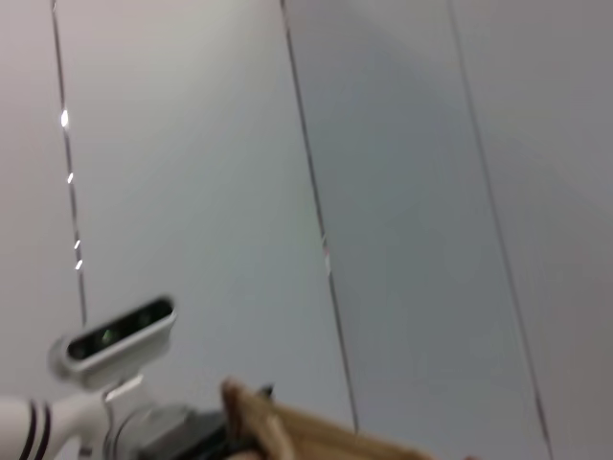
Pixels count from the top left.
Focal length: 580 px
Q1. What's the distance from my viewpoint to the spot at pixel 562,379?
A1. 657 millimetres or so.

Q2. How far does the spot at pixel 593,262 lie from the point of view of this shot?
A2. 617 millimetres or so.

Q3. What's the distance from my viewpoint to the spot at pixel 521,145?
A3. The camera is 687 millimetres from the spot at pixel 521,145.

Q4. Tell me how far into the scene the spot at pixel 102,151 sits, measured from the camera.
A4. Depth: 916 millimetres.

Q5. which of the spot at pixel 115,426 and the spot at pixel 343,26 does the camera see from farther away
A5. I think the spot at pixel 343,26.

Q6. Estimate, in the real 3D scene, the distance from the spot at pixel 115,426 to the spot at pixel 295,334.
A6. roughly 613 millimetres

